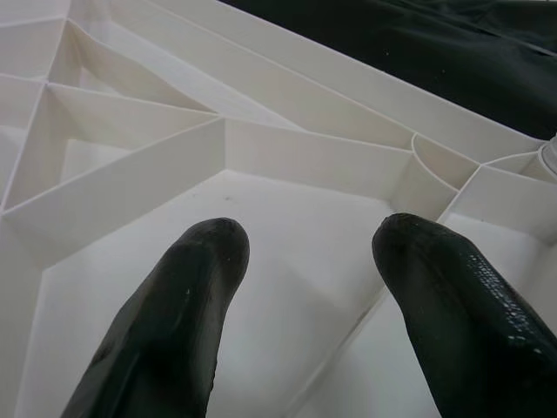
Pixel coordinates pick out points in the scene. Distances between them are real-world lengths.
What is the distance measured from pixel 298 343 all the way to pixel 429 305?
58mm

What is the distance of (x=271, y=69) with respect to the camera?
0.24 meters

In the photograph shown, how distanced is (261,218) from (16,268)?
10.1cm

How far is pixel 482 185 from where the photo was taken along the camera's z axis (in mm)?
165

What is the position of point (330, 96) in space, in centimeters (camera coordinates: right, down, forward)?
(3.1, -6.8, 21.6)

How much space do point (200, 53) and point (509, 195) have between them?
231mm

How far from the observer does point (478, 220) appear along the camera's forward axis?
0.18 m

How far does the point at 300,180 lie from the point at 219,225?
0.10 meters

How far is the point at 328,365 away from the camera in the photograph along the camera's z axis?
0.364 ft

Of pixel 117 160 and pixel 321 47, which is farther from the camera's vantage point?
pixel 321 47

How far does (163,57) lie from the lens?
0.29m

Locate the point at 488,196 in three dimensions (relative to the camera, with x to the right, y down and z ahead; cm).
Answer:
(10.1, -0.5, 16.8)

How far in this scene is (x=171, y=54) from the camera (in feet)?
0.94

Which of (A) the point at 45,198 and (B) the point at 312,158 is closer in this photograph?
(A) the point at 45,198

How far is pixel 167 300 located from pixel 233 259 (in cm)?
2.9

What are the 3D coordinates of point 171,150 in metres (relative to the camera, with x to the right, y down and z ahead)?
(-0.051, -0.026, 0.161)

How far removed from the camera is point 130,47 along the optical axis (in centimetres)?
29.1

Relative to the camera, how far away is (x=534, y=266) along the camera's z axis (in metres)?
0.16

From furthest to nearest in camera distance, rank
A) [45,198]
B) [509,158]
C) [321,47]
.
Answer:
[321,47] → [509,158] → [45,198]

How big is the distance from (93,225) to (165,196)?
3.6 centimetres

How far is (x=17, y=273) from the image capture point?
0.13 m

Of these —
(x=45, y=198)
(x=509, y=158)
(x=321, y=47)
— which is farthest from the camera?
(x=321, y=47)
